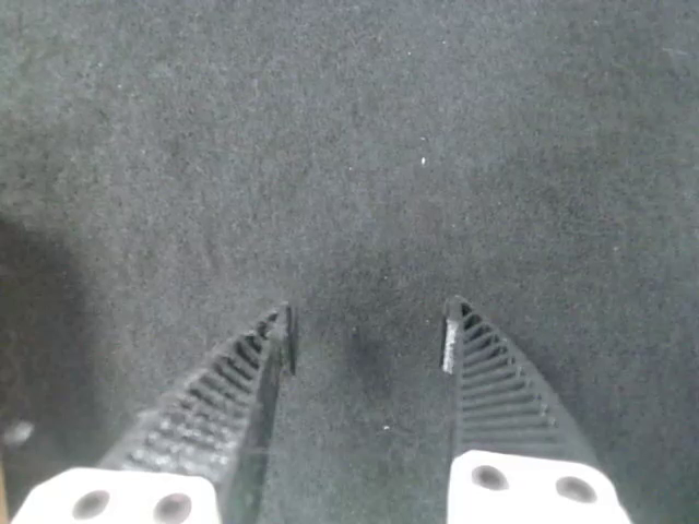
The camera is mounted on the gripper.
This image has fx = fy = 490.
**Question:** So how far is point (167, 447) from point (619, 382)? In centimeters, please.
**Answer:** That's roughly 12.3 cm.

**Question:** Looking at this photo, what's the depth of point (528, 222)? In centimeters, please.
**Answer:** I'd estimate 14.4 cm.

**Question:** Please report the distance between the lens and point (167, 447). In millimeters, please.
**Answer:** 80 mm, roughly.

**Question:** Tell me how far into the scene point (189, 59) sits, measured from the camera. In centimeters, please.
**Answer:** Its depth is about 15.0 cm.

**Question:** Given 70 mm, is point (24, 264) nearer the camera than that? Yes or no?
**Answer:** No

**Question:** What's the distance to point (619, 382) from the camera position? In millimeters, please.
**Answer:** It's roughly 141 mm from the lens.

